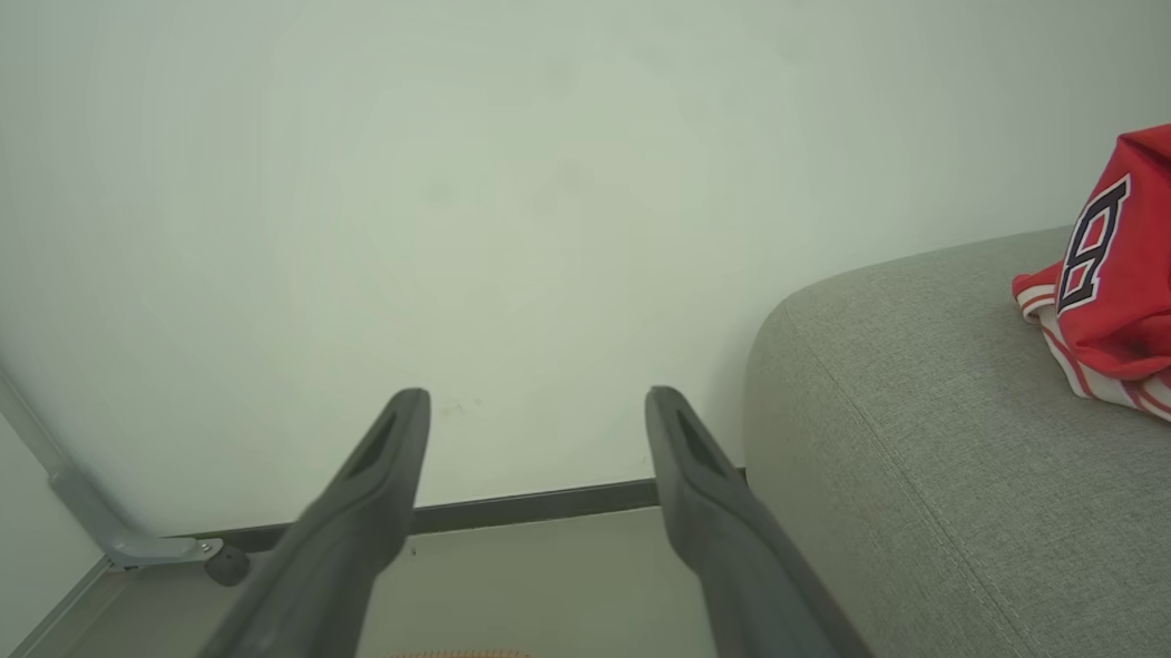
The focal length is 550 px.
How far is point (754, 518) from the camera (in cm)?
7.7
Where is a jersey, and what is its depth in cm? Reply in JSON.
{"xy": [1165, 271], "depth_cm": 23.0}
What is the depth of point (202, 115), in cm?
54.9
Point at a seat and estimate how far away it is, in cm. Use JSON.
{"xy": [958, 482], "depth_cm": 27.3}
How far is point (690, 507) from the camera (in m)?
0.083
